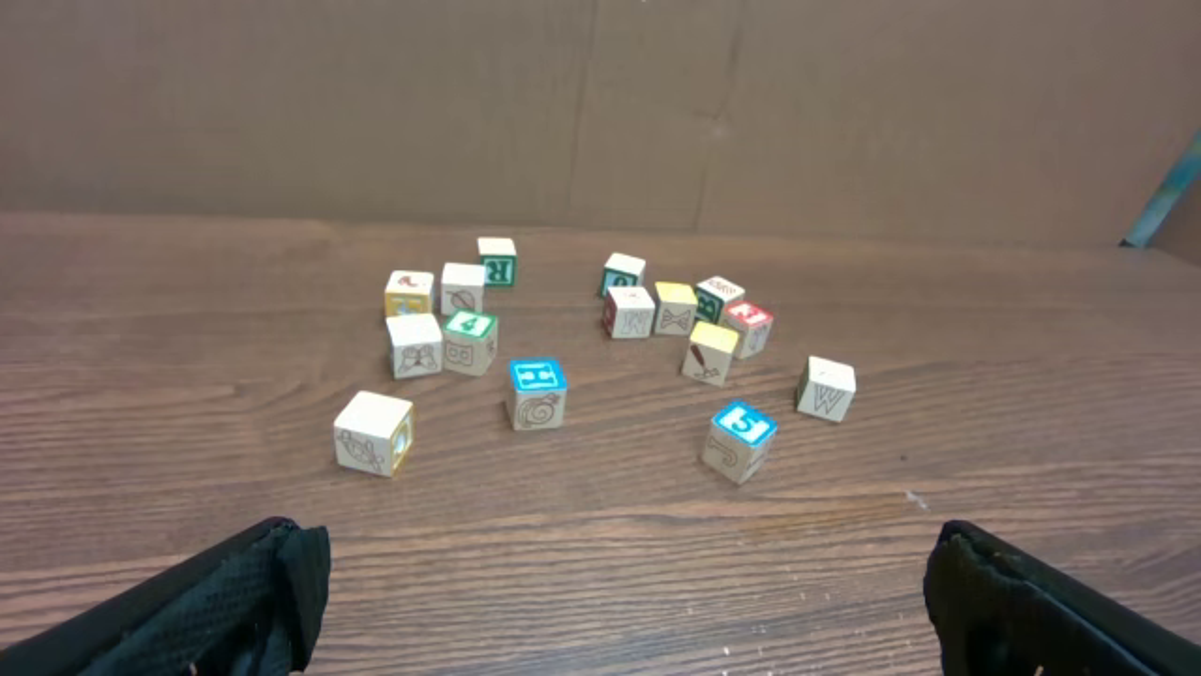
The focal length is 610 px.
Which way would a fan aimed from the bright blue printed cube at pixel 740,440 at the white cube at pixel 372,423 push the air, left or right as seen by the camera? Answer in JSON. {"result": "left"}
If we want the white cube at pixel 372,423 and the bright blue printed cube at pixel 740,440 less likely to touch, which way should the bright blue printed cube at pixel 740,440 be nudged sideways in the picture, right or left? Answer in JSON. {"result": "right"}
